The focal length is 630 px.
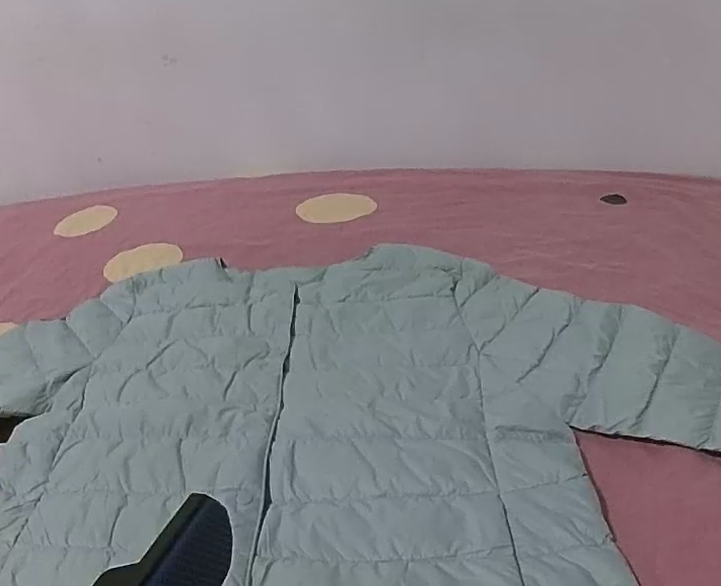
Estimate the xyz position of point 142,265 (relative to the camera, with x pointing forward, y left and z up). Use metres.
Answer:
(0.765, 0.281, 0.038)

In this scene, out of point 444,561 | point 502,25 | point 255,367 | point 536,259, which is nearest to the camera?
point 444,561

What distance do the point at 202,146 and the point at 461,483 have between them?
78.4 cm

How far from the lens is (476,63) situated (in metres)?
0.888

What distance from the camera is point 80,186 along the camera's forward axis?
106.3 centimetres

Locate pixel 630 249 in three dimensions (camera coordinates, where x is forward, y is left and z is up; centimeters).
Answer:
(70.0, -32.3, 5.5)

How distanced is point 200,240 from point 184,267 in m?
0.111

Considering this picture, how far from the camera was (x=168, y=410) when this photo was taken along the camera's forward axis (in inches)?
19.19

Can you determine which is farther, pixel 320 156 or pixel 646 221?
pixel 320 156

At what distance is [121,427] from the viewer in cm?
46.9

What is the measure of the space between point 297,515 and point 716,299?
0.490 meters

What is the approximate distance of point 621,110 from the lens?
88.2cm

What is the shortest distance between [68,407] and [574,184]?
29.39 inches

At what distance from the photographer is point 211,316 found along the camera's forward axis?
0.614 metres

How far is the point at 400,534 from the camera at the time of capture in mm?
364

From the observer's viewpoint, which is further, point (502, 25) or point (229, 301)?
point (502, 25)

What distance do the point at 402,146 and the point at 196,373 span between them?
0.562m

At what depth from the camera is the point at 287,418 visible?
0.472 m

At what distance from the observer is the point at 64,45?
94.8 cm

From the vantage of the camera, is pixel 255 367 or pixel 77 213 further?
pixel 77 213

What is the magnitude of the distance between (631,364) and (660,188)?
0.490 metres

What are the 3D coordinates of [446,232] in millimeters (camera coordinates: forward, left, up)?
(769, -106, 75)

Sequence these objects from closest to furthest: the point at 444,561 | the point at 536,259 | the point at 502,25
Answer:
the point at 444,561, the point at 536,259, the point at 502,25
